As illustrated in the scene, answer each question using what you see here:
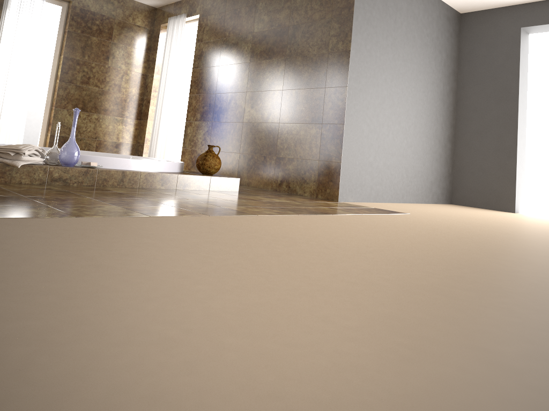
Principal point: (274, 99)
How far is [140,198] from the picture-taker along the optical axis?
9.21 ft

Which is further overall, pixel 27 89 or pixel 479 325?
pixel 27 89

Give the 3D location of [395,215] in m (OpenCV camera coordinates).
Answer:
(0.89, 0.86, 3.41)

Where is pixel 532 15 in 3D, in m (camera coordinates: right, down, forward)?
(3.07, -1.00, 5.52)

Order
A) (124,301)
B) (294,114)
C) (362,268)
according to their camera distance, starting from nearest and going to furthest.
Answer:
(124,301)
(362,268)
(294,114)

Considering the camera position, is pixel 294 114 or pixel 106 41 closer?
pixel 294 114

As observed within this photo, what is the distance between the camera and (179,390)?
1.95 feet

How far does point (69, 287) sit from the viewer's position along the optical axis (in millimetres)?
971

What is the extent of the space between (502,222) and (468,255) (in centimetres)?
215

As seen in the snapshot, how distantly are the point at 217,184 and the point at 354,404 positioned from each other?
349cm

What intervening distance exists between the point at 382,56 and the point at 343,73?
62 centimetres

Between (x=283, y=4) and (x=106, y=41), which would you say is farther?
(x=106, y=41)

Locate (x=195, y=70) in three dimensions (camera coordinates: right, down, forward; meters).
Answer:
(-1.06, -0.39, 6.22)

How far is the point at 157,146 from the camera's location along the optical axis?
6473 millimetres

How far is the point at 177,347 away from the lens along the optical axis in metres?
0.73

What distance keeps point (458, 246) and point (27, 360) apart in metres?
1.95

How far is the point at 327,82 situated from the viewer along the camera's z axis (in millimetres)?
4546

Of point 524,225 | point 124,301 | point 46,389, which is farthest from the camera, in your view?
point 524,225

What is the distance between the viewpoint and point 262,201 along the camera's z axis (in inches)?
136

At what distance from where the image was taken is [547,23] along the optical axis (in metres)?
5.39

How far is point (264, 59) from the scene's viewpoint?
5269mm

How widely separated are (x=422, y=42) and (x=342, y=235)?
12.4 ft

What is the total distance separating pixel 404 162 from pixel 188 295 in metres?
4.36
